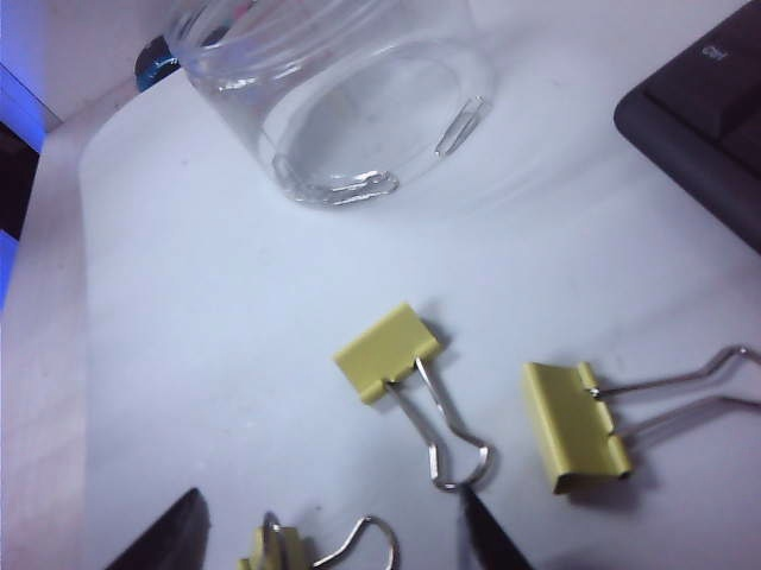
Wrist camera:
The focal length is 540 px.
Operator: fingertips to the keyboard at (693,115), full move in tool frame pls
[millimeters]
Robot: right: 83 mm, up: 47 mm, forward: 75 mm
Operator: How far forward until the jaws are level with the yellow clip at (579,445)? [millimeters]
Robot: 14 mm
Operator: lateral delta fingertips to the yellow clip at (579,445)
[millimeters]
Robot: right: 47 mm
